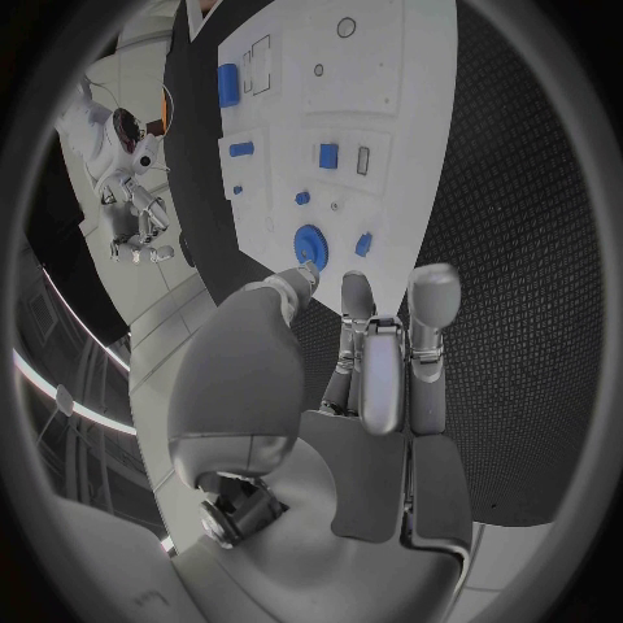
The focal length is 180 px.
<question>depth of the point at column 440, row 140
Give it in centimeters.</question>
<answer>9.8cm</answer>
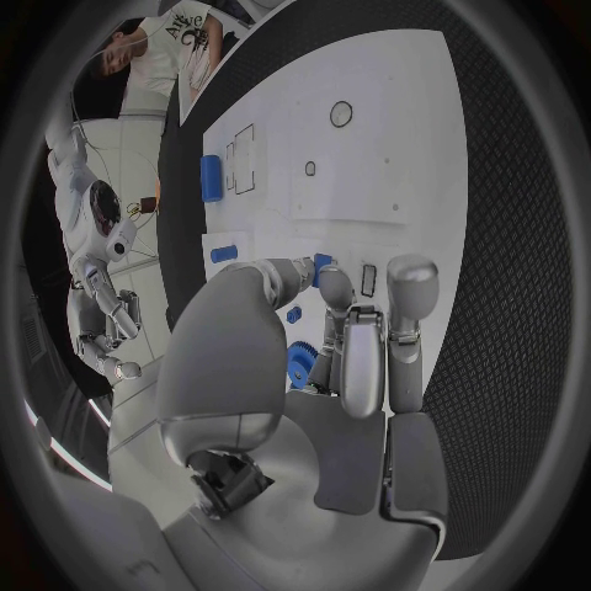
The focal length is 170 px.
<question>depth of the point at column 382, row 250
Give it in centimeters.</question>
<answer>12.0cm</answer>
